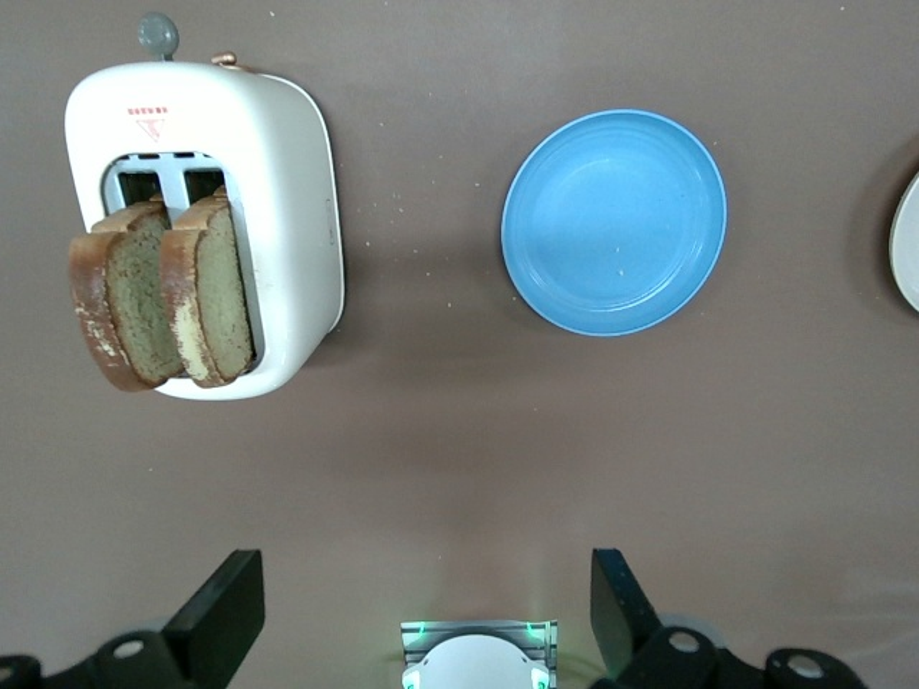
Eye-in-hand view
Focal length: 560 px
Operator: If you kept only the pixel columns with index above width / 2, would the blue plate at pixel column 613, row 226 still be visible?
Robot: yes
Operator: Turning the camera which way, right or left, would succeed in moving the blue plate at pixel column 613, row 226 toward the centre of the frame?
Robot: right
